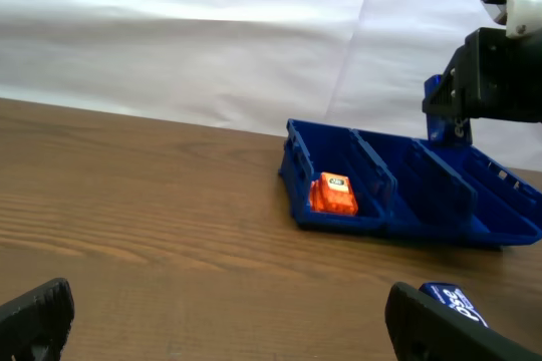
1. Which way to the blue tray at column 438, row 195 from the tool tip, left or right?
right
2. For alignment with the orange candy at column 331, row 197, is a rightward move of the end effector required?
yes
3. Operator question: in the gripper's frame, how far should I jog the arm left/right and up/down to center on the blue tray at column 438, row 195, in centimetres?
right: 25.9 centimetres, down: 12.9 centimetres
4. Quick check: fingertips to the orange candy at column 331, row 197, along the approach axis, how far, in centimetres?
27.4 centimetres
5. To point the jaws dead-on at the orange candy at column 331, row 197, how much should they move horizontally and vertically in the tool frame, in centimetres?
right: 11.1 centimetres, down: 11.5 centimetres
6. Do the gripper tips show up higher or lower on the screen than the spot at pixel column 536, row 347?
higher
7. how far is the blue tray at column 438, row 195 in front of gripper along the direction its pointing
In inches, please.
12.3 inches
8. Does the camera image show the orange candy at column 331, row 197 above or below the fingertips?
above
